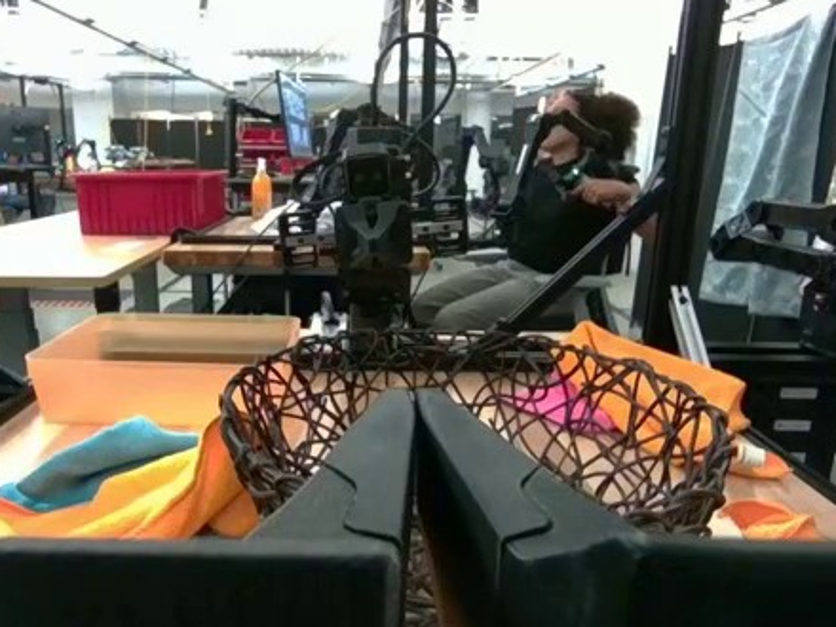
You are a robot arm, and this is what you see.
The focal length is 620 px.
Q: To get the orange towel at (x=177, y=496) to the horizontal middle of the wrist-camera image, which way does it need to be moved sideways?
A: right
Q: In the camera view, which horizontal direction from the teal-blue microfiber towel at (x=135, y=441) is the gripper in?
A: right
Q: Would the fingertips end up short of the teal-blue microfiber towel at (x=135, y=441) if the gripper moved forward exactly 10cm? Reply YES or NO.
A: YES.
